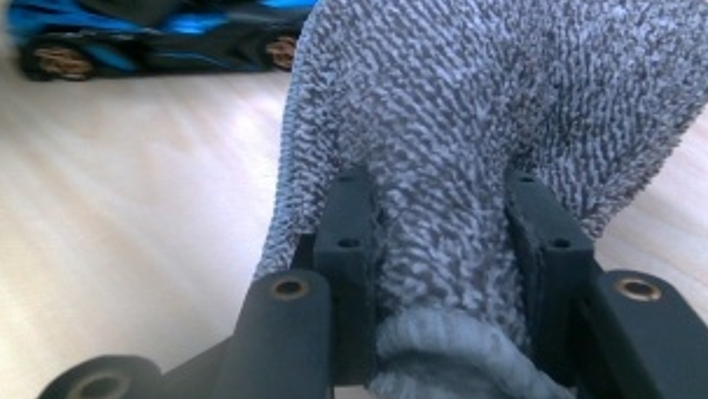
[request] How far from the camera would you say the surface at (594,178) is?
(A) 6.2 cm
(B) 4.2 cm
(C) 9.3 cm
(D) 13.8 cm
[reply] C
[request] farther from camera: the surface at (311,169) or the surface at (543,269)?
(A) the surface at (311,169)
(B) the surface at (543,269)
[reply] A
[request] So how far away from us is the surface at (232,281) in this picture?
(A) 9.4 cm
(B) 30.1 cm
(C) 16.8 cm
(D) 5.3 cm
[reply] C
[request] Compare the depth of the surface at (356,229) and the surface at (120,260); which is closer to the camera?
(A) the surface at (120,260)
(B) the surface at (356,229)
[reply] B
